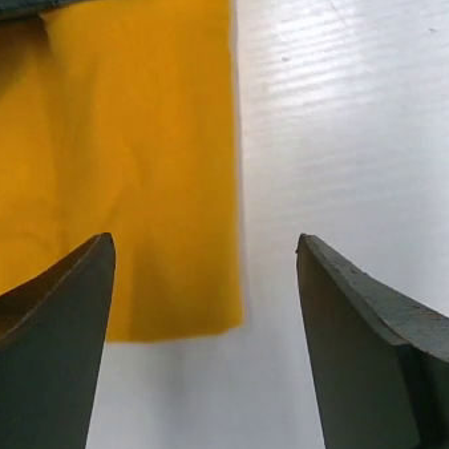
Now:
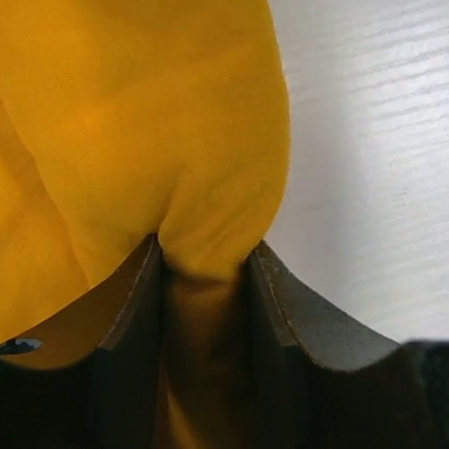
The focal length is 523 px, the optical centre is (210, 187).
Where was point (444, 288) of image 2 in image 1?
[392, 83]
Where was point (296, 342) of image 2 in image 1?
on the gripper
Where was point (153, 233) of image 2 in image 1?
moved
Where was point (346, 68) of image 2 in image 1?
out of view
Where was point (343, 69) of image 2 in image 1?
out of view
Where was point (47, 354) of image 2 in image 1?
on the gripper
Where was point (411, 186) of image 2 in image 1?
out of view
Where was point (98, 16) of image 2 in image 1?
out of view
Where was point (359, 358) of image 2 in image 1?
on the gripper
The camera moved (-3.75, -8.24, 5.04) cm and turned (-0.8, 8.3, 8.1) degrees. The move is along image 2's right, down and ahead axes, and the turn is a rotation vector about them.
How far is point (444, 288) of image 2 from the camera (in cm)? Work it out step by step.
Same point in image 1: (392, 83)
Lens distortion: small
Without the rotation = (392, 83) rotated by (0.8, -8.3, -8.1) degrees = (295, 61)
Shift in y = 61 - 288 = -227 px
Pixels from centre = 61 - 187 = -126 px
Depth = (focal length * move down - pixels from centre * move ahead) / shift = (523 * (-8.24) - (-126) * 5.04) / (-227) = (-4309.52 - (-635.04)) / (-227) = -3674.48 / (-227) = 16.2 cm
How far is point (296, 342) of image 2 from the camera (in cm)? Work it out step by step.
Same point in image 1: it moves with the camera, so can't triangulate
Depth by eye: about 7.6 cm
